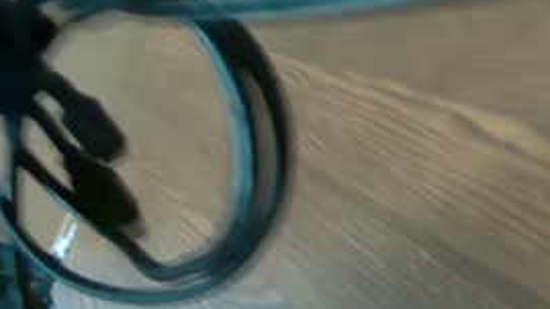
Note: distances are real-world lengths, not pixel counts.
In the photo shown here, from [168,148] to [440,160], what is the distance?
1.447 ft

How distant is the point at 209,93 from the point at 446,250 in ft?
1.326

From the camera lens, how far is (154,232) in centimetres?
71.5

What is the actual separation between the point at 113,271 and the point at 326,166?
40.1 cm

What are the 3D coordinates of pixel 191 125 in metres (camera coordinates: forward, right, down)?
(0.718, -0.087, -0.031)

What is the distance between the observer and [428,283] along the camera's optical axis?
1.146 feet

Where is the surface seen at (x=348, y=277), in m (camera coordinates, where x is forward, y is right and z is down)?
(0.408, 0.046, 0.075)

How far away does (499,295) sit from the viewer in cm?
30.7

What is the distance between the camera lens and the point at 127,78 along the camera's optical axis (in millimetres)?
978

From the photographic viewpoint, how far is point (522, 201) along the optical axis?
12.20 inches

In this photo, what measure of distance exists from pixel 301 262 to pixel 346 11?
19.4 centimetres

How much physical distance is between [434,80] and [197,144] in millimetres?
342

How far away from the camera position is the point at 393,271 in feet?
1.229

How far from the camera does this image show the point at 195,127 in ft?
2.309

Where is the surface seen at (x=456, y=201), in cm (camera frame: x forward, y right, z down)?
(34.8, 9.8, 2.5)

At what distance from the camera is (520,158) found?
318 millimetres

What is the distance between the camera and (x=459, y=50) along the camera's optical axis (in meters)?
0.381

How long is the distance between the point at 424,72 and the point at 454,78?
2.9 cm
